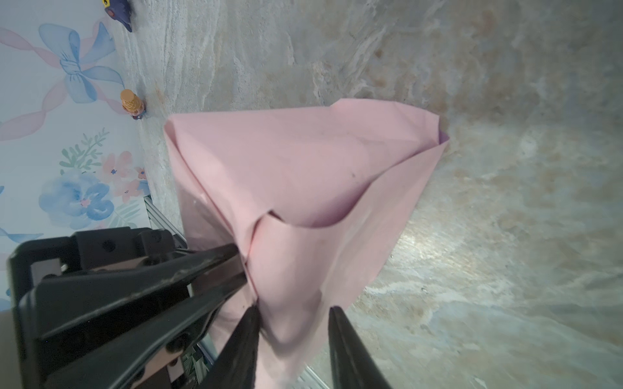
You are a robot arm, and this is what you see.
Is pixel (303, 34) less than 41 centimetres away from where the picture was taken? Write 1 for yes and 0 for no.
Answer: 1
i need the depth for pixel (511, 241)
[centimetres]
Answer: 13.4 centimetres
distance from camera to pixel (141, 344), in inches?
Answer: 3.3 inches
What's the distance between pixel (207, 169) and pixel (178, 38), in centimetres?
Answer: 31.9 centimetres
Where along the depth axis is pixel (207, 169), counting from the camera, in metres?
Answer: 0.080 metres
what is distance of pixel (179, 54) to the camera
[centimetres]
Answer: 31.0 centimetres
